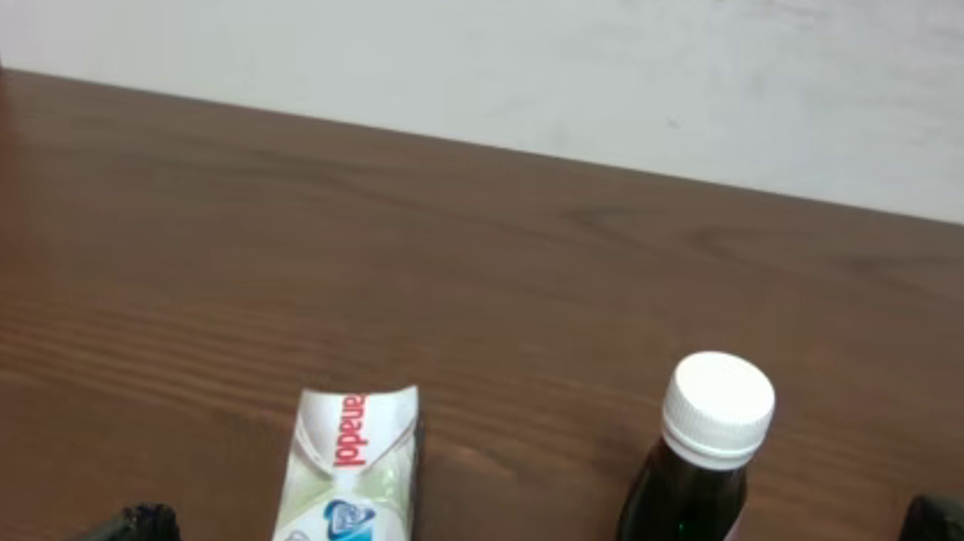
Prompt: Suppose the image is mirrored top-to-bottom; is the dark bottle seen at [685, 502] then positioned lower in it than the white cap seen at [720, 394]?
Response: No

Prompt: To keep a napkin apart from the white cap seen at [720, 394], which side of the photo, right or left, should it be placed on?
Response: Left

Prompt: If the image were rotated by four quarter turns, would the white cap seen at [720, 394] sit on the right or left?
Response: Right

